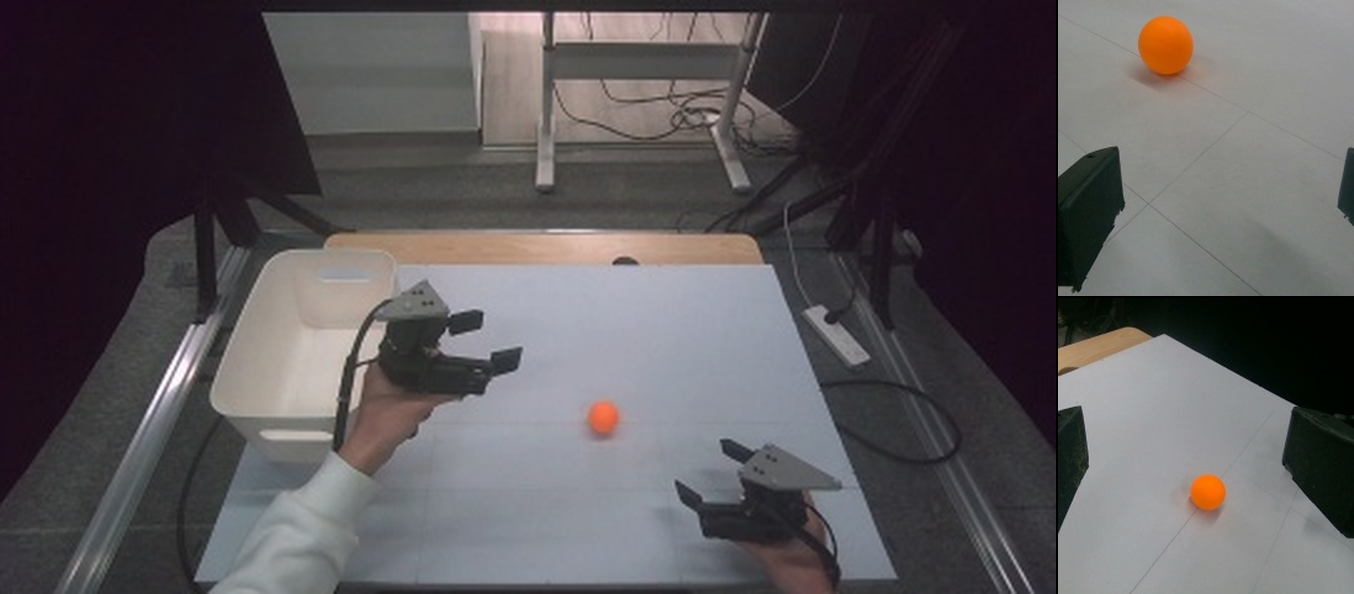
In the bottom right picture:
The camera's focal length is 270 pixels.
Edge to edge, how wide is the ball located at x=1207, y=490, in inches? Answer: Close to 1.6 in.
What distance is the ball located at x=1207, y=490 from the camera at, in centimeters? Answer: The ball located at x=1207, y=490 sits about 29.2 cm away.
